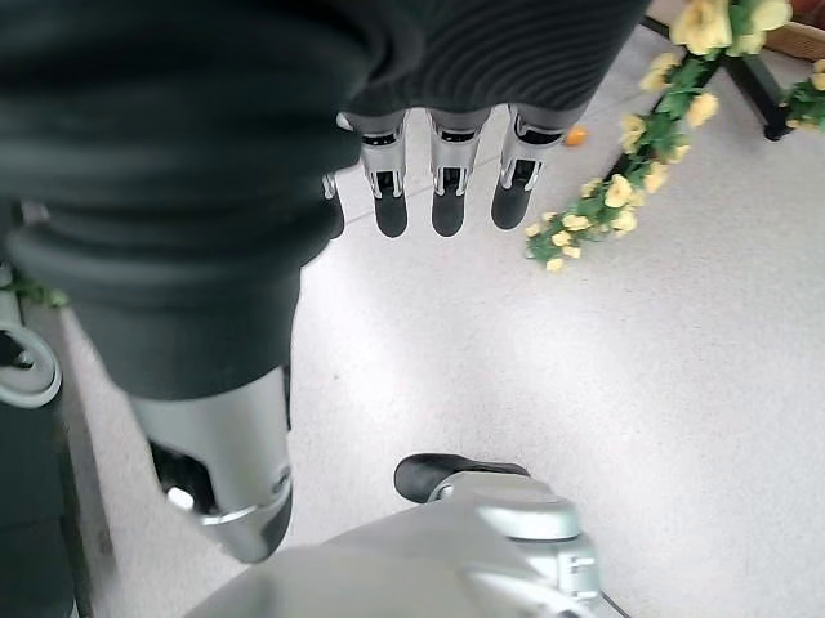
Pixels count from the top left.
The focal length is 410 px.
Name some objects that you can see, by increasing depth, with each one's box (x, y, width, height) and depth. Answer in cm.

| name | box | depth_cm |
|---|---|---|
| yellow flower garland | [527, 0, 263, 272] | 41.8 |
| yellow flower garland | [782, 59, 43, 72] | 59.7 |
| black metal stand | [642, 17, 149, 125] | 67.7 |
| small orange object | [563, 125, 26, 22] | 69.1 |

